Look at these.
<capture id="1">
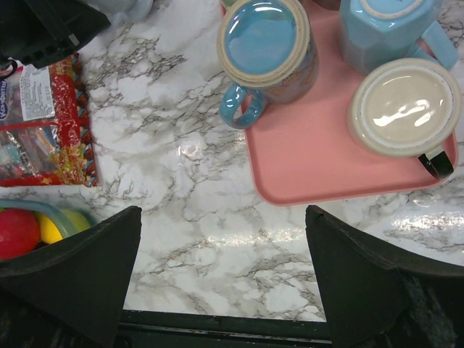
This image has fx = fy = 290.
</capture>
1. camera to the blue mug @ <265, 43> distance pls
9.5 inches
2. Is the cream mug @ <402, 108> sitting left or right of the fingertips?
right
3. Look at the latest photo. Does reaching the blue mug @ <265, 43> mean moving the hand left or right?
right
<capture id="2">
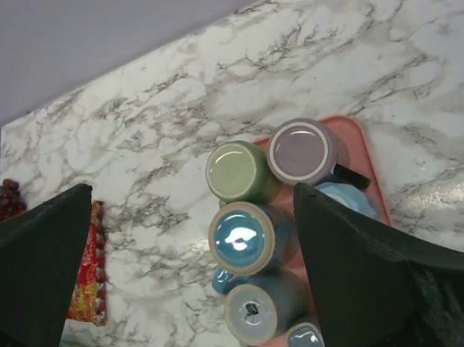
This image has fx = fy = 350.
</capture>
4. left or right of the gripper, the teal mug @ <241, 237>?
right
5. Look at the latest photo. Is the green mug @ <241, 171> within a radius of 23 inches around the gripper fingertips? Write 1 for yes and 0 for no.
1
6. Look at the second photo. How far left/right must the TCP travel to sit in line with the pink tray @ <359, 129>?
8.3 inches right
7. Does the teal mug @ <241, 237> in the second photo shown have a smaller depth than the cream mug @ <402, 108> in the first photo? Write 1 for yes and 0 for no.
0
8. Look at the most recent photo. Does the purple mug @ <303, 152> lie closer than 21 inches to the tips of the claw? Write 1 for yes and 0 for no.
1
